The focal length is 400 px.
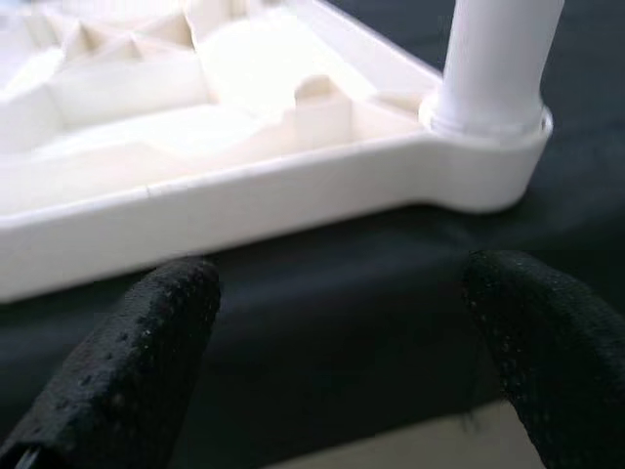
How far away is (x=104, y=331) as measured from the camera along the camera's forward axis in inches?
2.47

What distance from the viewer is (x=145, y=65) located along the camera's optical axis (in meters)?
0.251

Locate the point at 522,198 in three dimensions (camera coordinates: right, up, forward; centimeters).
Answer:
(8.5, 1.4, 16.4)

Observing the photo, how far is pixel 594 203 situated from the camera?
0.159m

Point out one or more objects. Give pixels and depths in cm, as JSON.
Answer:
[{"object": "leg", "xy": [494, 59], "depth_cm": 13.1}]

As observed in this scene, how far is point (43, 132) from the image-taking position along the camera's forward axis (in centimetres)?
23.2

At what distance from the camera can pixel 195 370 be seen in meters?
0.085

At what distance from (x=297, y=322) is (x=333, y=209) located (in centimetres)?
4.6

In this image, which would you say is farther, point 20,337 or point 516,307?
point 20,337

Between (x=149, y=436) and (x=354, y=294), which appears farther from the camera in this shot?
(x=354, y=294)

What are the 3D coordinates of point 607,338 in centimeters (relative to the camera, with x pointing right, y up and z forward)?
(4.4, -1.6, 6.0)

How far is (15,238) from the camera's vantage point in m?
0.132

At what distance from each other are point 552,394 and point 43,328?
5.94 inches

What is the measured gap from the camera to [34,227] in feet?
0.433

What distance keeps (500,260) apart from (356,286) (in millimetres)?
64

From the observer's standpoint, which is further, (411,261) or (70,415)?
(411,261)

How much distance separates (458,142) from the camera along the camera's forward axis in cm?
14.3

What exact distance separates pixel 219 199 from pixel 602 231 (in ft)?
0.483
